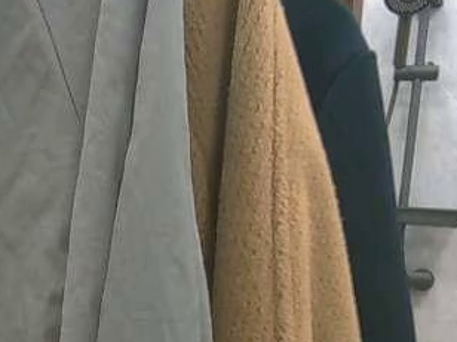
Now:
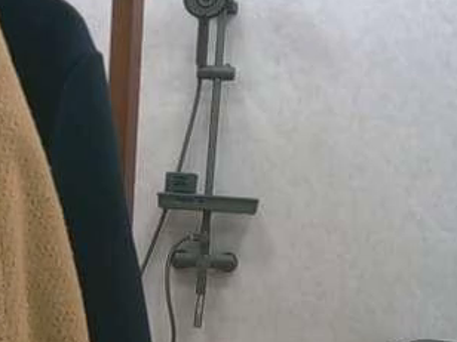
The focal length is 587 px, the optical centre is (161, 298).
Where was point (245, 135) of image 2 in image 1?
[447, 140]
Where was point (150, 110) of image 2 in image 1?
hidden
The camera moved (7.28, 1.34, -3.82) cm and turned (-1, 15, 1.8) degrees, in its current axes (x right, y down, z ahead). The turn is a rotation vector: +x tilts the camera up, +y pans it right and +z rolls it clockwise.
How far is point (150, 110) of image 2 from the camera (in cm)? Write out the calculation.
Same point in image 1: hidden, so can't triangulate
Depth by eye ≈ 168.3 cm
